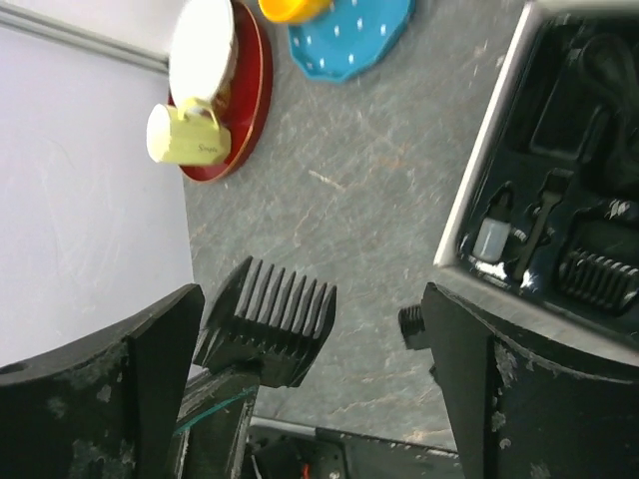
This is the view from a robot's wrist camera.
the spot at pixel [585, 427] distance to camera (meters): 0.06
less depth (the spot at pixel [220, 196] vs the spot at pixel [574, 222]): spot at pixel [574, 222]
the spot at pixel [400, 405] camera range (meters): 0.42
